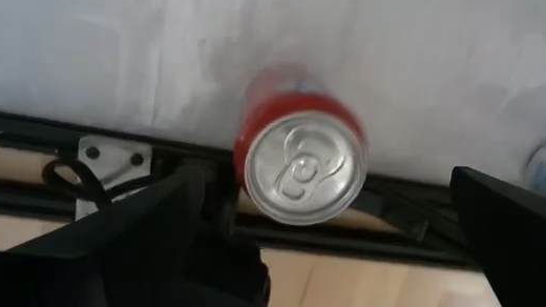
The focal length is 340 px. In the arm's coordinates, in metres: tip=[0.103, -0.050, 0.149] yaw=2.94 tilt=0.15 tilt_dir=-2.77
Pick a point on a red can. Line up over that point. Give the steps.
Red can: pixel (300, 165)
Where the gripper would land: (302, 135)
Gap right in the picture ≈ -0.001 m
Gap up in the picture ≈ -0.015 m
Picture right, in the arm's axes = (cos(yaw), sin(yaw)) = (cos(2.94), sin(2.94)) = (-0.980, 0.200)
Picture up, in the arm's axes = (-sin(yaw), cos(yaw)) = (-0.200, -0.980)
Move = gap right · picture right + gap up · picture up = -0.001 · (-0.980, 0.200) + (-0.015) · (-0.200, -0.980) = (0.004, 0.014) m
New position = tip + move = (0.103, -0.050) + (0.004, 0.014) = (0.107, -0.036) m
Length of the move = √(0.004² + 0.014²) = 0.015 m
Lined up already (within 0.02 m)? 0.015 < 0.02, so yes
